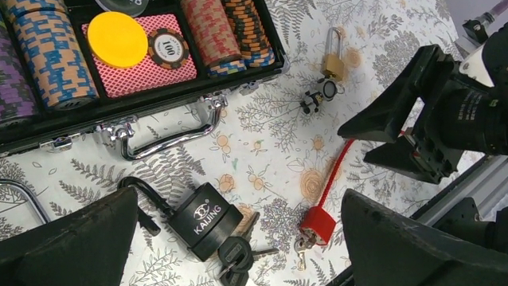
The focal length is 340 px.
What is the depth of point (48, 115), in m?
0.25
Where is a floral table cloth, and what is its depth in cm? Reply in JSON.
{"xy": [265, 157], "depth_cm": 38.0}
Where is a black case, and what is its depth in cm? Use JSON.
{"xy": [106, 116], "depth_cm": 26.6}
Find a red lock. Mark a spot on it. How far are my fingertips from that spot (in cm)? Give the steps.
Where the fingertips would meet: at (235, 195), depth ~ 14.9 cm
Red lock: at (317, 226), depth ~ 37.4 cm
Ahead = object depth - fingertip depth = 37.4 - 14.9 = 22.5 cm
Right of the fingertips ~ 8.6 cm
Down from the fingertips ~ 6.2 cm
Straight-line distance = sqrt(ahead**2 + right**2 + down**2) = sqrt(22.5**2 + 8.6**2 + 6.2**2) = 24.9 cm
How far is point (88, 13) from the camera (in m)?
0.29
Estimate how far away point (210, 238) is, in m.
0.30
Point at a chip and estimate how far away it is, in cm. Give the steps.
Position in the image: (167, 45)
Edge pixels: (148, 48), (188, 48)
Size in pixels = 188 - 148 = 40 px
Real size ~ 3.7 cm
Depth = focal length * real size / size in pixels = 340 * 3.7 / 40 = 31.4 cm
